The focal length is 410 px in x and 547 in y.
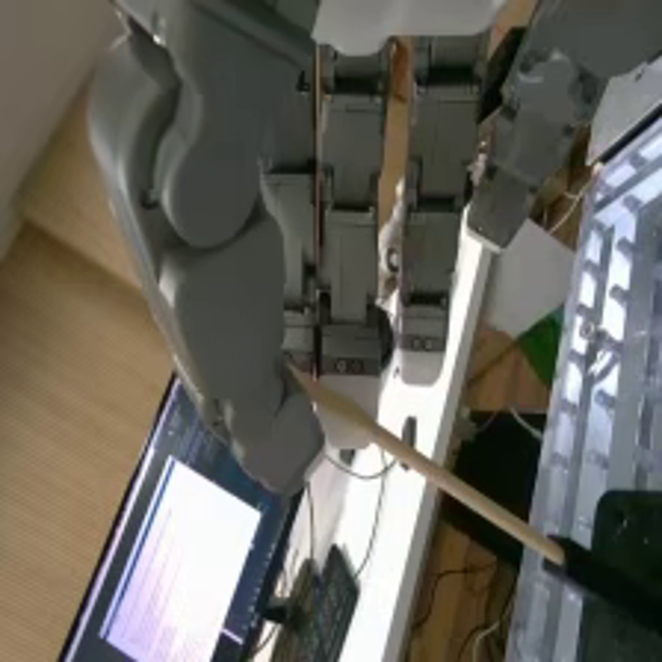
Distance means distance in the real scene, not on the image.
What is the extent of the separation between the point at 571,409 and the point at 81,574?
2.672 m

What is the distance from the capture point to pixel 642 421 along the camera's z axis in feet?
0.644

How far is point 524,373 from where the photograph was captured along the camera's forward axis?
63.86 inches

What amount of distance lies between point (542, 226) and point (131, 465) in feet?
7.963

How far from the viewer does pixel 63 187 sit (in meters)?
2.308

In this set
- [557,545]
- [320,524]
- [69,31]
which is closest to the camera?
[557,545]

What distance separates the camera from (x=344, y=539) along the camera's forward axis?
28.65 inches

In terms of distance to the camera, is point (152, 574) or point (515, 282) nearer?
point (515, 282)

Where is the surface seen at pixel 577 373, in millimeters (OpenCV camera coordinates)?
(145, 20, 240)

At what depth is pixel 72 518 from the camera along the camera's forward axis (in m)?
2.229

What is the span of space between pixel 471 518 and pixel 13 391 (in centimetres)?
253.1

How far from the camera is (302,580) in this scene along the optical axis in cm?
83.5

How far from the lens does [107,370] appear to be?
240.7 cm

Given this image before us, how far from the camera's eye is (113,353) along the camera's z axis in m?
2.433

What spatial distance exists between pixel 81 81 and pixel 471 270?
2.681 metres

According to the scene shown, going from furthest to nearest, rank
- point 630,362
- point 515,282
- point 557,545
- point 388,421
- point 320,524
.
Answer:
point 320,524 → point 388,421 → point 515,282 → point 630,362 → point 557,545

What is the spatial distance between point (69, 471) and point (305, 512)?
1.905 meters

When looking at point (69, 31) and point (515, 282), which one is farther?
point (69, 31)

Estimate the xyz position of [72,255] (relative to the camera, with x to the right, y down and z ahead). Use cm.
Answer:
(-160.7, -34.1, 245.5)

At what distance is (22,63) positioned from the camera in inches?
78.47

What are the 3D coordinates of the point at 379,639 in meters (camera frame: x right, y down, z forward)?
(0.053, 0.279, 0.480)

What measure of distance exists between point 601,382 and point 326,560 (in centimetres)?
60.2

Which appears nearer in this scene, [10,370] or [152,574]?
[152,574]
